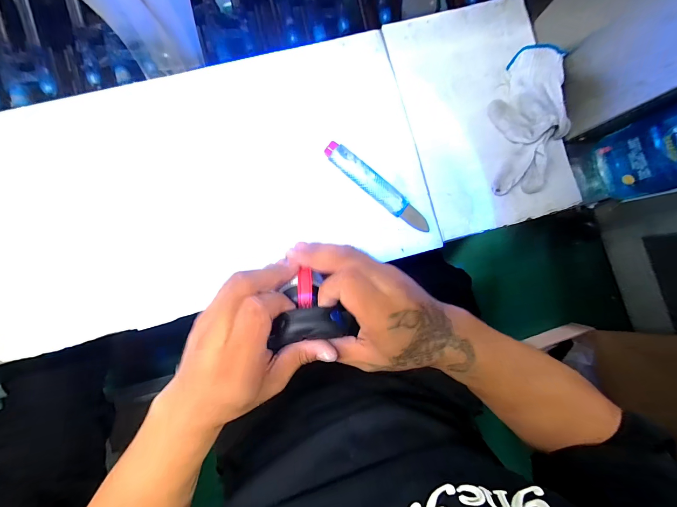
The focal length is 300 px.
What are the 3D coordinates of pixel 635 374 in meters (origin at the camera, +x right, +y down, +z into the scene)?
(1.110, 0.452, 1.132)

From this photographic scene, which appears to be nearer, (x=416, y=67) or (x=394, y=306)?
(x=394, y=306)

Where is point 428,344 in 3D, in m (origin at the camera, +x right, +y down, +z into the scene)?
(0.075, 0.076, 0.253)

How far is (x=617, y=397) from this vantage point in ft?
4.064

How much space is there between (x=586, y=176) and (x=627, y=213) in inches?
32.90

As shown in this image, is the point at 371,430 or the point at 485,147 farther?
the point at 485,147

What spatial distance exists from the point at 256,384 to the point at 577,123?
47.8 cm

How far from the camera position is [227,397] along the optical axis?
0.742 ft

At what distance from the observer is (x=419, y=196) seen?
1.294 feet

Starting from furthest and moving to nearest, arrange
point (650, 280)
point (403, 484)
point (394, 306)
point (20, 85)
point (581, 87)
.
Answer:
point (650, 280) > point (20, 85) > point (581, 87) > point (403, 484) > point (394, 306)

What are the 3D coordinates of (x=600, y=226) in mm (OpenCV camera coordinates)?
(952, -99, 1101)

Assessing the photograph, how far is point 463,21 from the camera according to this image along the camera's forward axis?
1.321 ft

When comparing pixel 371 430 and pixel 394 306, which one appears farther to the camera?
pixel 371 430

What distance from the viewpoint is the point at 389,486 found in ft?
0.868

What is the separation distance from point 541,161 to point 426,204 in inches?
6.08

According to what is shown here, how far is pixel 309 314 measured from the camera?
0.254m

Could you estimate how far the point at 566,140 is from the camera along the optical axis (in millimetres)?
404

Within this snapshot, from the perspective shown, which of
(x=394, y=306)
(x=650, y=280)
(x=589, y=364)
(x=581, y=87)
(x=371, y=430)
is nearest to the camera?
(x=394, y=306)

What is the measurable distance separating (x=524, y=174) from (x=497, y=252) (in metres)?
0.814

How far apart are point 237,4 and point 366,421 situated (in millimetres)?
579

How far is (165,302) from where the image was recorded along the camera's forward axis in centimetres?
40.0

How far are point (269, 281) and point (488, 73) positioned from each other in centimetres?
39.9

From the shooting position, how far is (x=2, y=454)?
1.676 feet
